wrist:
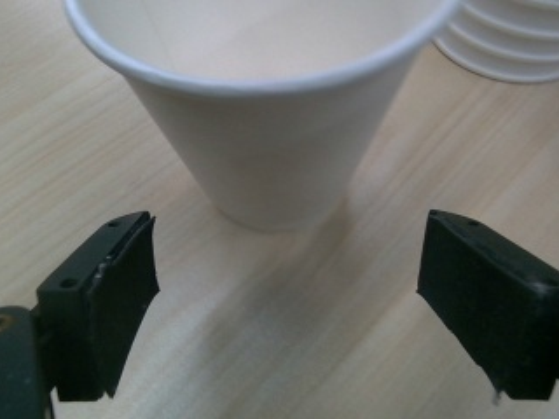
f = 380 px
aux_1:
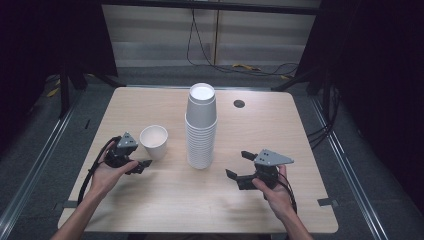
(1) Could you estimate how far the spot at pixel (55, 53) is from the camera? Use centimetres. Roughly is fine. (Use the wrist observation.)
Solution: 20 cm
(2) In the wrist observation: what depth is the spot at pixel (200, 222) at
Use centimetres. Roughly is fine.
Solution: 16 cm
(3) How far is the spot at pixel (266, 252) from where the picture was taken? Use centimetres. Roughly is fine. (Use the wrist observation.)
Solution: 15 cm
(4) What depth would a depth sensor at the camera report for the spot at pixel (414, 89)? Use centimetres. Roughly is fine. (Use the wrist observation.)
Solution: 19 cm
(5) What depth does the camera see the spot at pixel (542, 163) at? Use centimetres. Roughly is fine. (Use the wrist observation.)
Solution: 17 cm
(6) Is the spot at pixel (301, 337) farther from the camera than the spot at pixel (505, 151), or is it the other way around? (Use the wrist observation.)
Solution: the spot at pixel (505, 151)
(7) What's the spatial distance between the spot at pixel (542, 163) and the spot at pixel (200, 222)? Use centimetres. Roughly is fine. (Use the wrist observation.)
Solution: 15 cm
